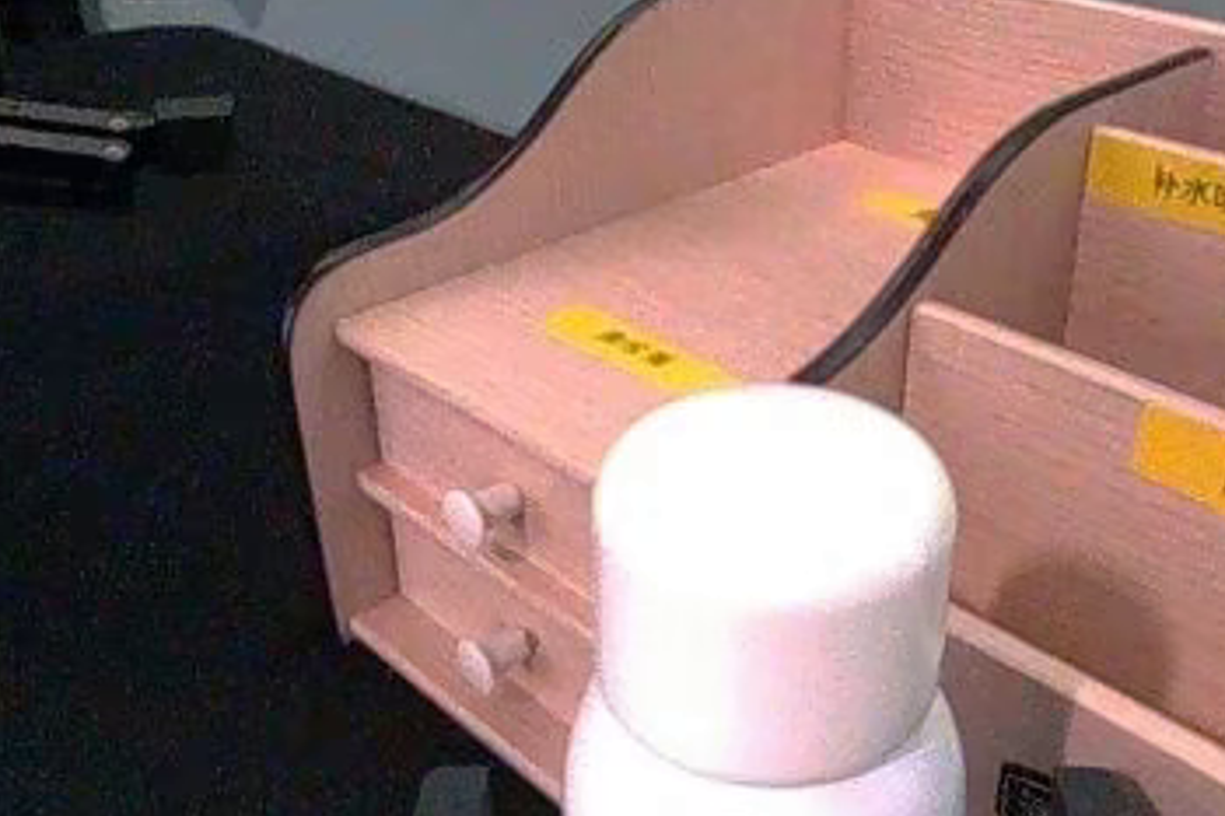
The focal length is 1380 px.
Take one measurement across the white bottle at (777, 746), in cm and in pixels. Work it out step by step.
Physical span ~ 4.2 cm
Opposite edges: (573, 752), (958, 741)
Apparent span = sqrt((958 - 573)**2 + (752 - 741)**2) = 385 px
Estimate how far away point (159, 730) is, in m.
0.31
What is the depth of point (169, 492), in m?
0.39
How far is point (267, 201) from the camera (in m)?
0.59
